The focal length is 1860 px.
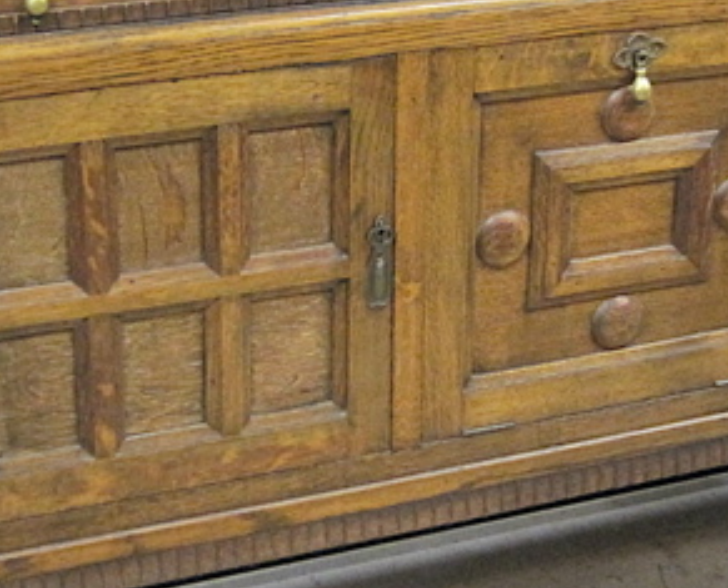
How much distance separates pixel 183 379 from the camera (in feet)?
5.51

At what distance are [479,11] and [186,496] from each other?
51cm

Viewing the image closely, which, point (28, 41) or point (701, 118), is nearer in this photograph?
point (28, 41)

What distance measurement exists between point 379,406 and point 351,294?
12cm

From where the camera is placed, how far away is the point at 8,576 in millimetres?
1670

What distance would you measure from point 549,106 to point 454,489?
1.27ft

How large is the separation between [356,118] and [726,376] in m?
0.52

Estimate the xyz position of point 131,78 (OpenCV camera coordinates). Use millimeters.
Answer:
(-191, -177, 1544)

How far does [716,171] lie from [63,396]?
66 centimetres

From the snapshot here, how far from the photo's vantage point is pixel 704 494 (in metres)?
2.48

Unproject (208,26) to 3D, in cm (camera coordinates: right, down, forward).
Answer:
(-13, -22, 156)

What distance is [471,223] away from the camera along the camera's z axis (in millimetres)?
1720

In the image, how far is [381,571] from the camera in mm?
2311

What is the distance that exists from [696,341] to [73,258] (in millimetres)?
648

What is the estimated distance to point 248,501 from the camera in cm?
174

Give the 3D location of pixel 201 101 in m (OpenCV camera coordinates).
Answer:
(-0.14, -0.16, 1.58)

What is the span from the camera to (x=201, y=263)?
1.64 metres

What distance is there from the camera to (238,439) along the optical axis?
5.61 feet

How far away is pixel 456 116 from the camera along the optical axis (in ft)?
5.48
